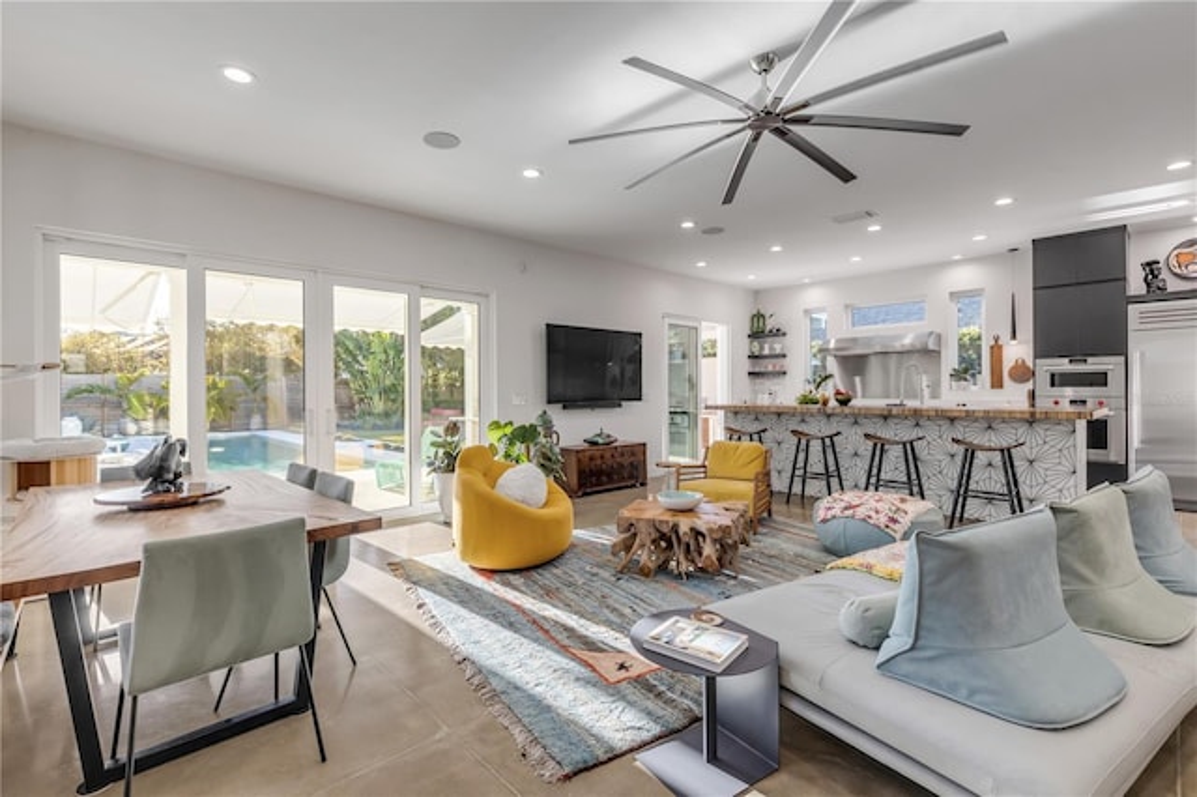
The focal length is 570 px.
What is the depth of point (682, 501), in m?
3.696
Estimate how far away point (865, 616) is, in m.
1.895
